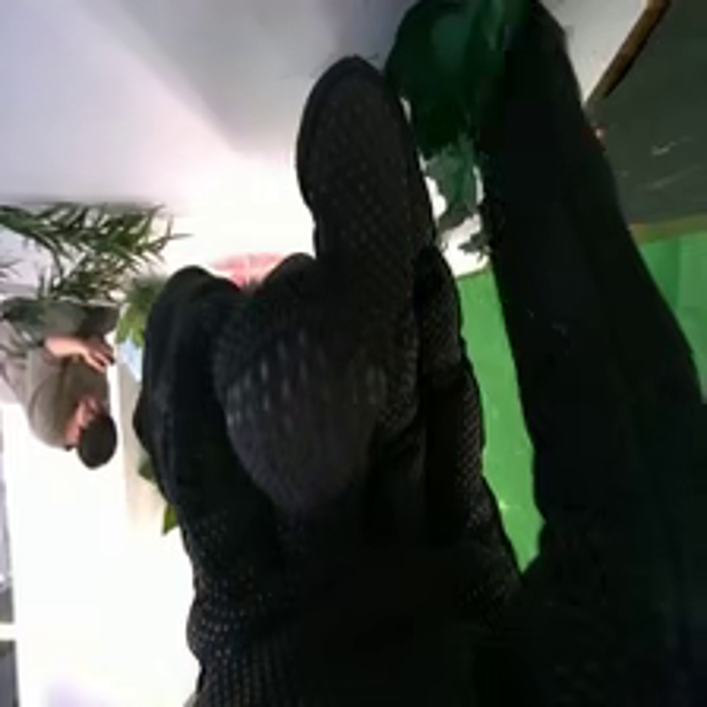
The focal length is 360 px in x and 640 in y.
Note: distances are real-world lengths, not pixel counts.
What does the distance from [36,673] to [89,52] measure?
3588mm

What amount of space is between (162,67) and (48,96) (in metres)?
0.032

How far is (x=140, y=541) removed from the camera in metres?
2.484

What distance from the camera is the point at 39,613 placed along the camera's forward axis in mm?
2540

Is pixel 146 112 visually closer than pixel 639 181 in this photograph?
Yes

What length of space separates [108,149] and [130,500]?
9.456 ft

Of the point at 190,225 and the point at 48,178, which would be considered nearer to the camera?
the point at 48,178

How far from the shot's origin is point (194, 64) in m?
0.091

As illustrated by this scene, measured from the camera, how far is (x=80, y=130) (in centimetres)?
10.6

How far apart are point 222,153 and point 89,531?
309.5 centimetres

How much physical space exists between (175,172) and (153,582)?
2879mm

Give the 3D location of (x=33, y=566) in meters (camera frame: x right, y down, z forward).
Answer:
(-2.328, 0.874, 2.545)

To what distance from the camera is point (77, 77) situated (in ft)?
0.290

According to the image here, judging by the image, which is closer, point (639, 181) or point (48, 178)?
point (48, 178)

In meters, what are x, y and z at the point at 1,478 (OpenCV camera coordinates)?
(-2.573, 0.520, 2.568)

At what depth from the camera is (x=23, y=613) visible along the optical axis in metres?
2.554

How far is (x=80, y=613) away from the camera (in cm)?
250.1

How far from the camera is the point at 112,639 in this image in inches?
97.67

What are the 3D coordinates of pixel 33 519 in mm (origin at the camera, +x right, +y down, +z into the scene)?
(-2329, 682, 2544)

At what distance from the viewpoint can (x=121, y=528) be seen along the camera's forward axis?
97.84 inches

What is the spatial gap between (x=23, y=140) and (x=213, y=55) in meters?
0.066
